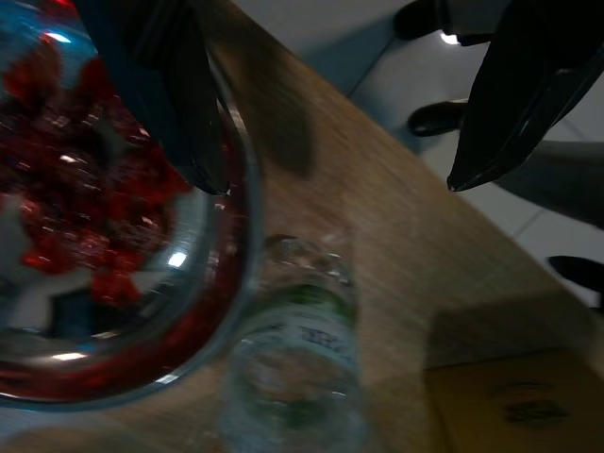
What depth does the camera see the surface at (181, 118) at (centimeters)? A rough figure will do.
Around 8 centimeters

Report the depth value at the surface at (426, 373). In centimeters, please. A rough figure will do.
Around 23 centimeters

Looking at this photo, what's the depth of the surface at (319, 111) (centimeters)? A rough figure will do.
Around 19 centimeters

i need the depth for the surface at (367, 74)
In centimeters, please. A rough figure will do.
Around 84 centimeters

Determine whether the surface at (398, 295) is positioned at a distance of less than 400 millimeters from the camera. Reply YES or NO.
YES

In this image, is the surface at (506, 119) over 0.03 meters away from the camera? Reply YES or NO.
YES

